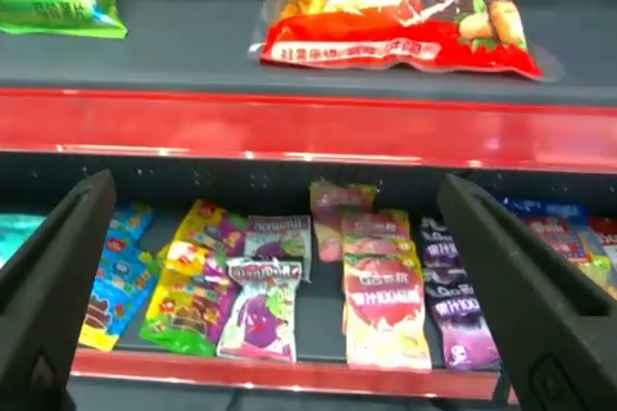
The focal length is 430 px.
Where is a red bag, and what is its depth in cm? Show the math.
Pixel: (403, 19)
Endpoints: (272, 10), (520, 23)
Size in the image = √((520 − 272)² + (23 − 10)²) = 248 px
True size ≈ 15.7 cm
Distance from the camera = focal length × true size / size in the image = 430 × 15.7 / 248 = 27.2 cm
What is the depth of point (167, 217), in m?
0.721
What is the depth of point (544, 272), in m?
0.093
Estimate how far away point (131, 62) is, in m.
0.287
